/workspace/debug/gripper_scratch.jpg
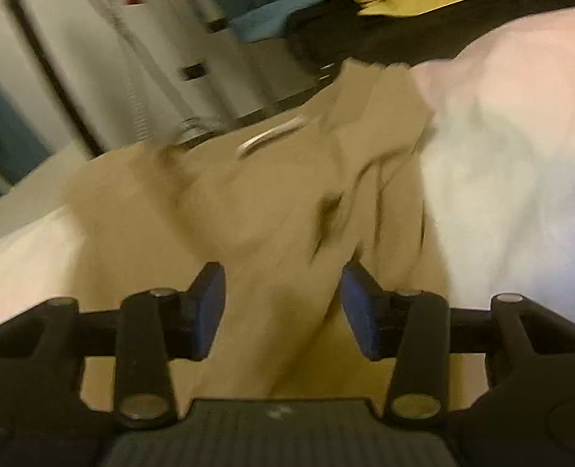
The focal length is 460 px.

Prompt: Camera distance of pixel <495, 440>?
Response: about 5.4 cm

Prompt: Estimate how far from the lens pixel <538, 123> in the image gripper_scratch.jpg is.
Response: about 23.5 cm

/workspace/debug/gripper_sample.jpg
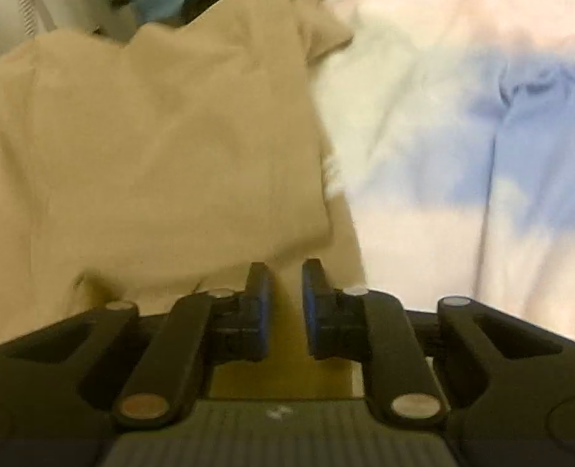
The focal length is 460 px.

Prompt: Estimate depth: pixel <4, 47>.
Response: about 121.7 cm

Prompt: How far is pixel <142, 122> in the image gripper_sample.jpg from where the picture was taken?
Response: about 21.8 cm

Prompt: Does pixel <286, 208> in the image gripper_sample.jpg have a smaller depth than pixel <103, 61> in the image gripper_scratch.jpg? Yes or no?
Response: yes

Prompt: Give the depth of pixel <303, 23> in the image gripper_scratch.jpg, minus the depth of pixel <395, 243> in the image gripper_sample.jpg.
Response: 72.4 cm

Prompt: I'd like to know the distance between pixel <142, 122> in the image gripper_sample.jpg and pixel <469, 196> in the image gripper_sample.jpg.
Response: about 15.7 cm

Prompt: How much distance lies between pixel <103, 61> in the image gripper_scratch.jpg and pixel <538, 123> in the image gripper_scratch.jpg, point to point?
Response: about 146.0 cm

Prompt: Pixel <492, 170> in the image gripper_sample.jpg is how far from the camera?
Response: about 18.5 cm

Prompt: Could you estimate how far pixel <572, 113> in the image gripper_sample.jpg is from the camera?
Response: about 19.1 cm

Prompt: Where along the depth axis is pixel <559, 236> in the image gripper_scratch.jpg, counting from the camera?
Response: about 19.5 cm

